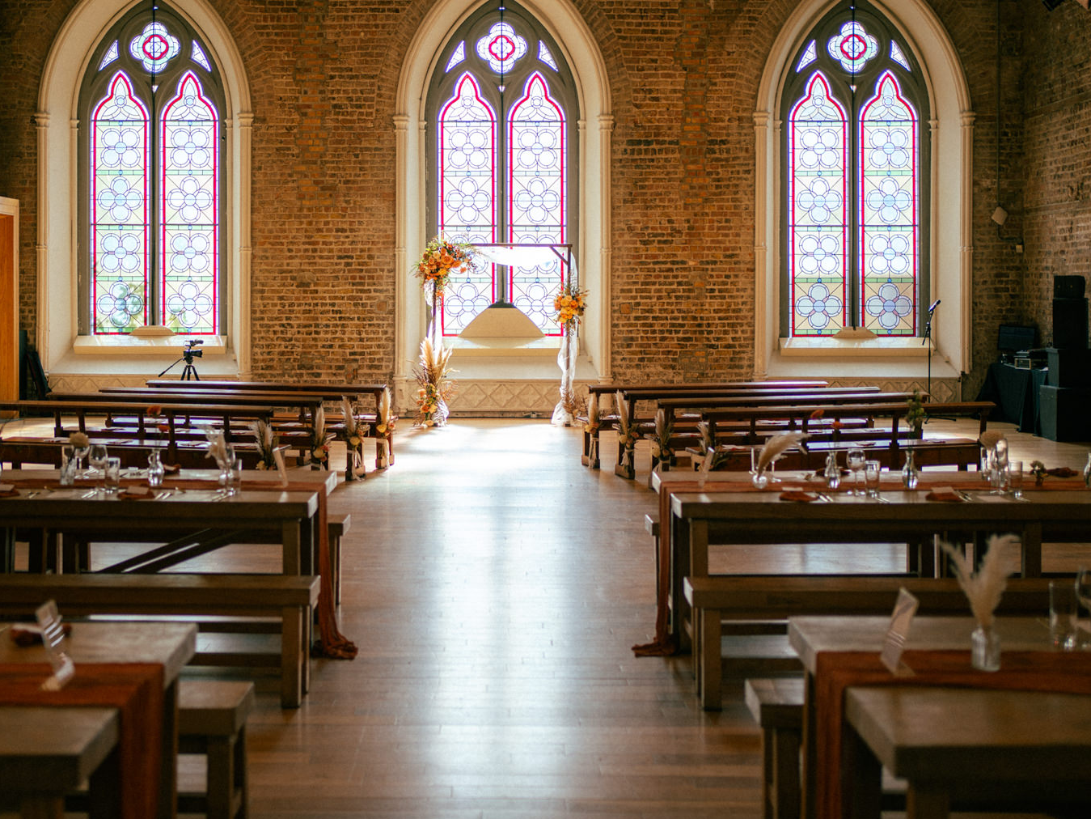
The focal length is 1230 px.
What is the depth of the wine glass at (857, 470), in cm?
464.1
